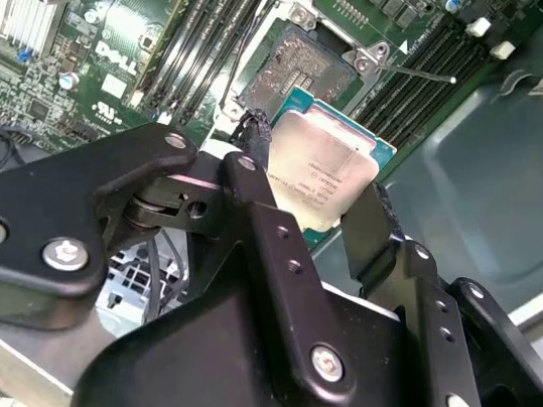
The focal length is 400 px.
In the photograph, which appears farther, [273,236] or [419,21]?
[419,21]

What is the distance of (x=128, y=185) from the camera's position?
0.089 meters

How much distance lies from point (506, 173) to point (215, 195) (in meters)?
0.156

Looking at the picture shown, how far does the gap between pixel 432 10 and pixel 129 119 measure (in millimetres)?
199

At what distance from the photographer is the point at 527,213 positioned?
168 mm

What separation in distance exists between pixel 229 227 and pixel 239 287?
0.85 inches

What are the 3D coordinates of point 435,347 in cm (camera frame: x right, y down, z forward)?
(3.4, 2.9, 8.1)

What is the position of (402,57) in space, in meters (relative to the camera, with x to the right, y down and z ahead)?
(0.078, -0.087, 0.234)

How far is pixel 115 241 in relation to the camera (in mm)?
99

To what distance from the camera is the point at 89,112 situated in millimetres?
267

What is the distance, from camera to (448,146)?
246 millimetres

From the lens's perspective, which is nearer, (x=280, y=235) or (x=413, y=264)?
(x=280, y=235)

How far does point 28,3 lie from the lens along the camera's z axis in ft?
0.728

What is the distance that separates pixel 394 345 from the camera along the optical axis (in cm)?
8.6

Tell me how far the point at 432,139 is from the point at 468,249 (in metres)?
0.098

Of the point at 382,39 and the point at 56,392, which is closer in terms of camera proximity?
the point at 56,392

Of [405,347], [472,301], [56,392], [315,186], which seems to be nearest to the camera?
[56,392]

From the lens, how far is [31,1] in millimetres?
221

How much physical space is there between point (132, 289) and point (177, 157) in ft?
0.610

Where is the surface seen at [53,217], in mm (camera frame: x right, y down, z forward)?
(-38, 2, 70)

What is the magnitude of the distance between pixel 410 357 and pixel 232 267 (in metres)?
0.043

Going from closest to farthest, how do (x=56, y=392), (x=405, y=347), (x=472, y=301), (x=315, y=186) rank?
(x=56, y=392), (x=405, y=347), (x=472, y=301), (x=315, y=186)

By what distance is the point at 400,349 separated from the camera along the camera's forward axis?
86 millimetres
